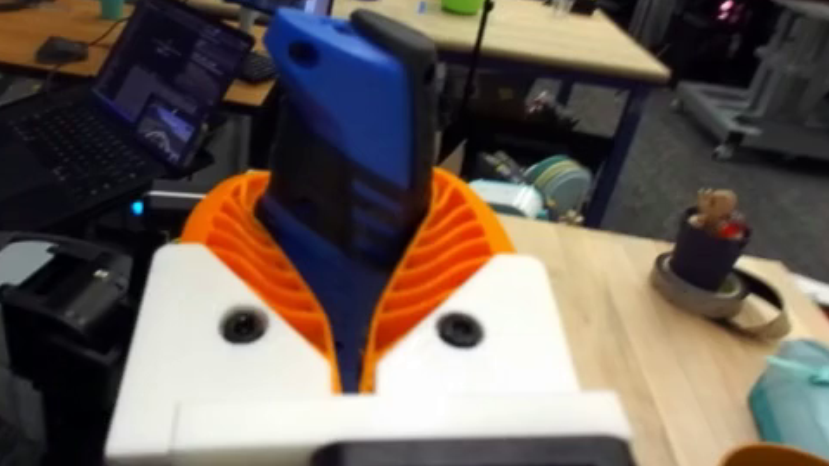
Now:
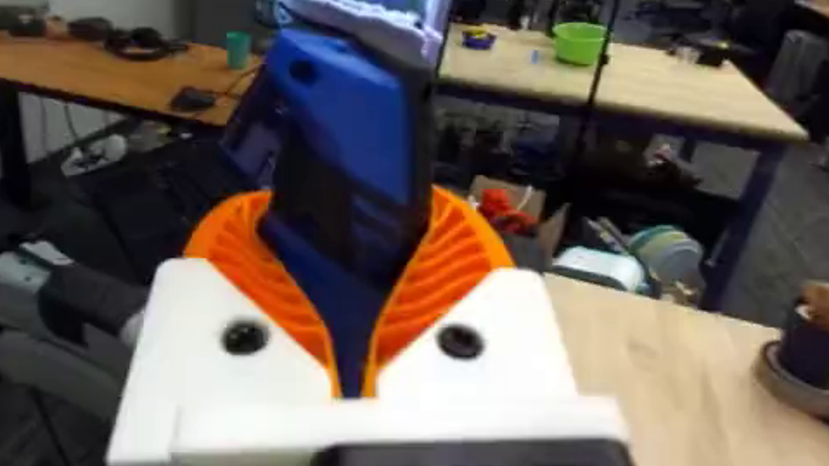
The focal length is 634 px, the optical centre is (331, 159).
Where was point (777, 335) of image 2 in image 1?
[670, 246]
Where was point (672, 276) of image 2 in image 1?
[565, 202]
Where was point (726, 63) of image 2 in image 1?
[596, 12]
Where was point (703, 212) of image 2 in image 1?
[580, 149]
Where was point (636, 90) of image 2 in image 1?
[517, 38]
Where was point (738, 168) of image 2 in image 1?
[607, 111]
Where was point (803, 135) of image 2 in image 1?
[666, 76]
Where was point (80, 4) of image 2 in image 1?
out of view
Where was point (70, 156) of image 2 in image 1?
out of view
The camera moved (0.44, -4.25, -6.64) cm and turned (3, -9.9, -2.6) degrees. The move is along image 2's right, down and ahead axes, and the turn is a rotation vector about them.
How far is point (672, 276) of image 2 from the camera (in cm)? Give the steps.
Match in image 1: (565, 202)
Lens distortion: small
Corrected for the turn = (565, 202) rotated by (-3, 9.9, 2.6) degrees = (698, 255)
Shift in x = 698 - 672 = 26 px
Pixels from centre = 698 - 331 = 367 px
Depth = (focal length × move right - pixels from centre × move ahead) / shift = (634 × 0.44 - 367 × (-6.64)) / 26 = (278.96 - (-2436.88)) / 26 = 2715.84 / 26 = 104.5 cm
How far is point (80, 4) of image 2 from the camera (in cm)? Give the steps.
Match in image 1: out of view, so can't triangulate
Depth ≈ 282.8 cm
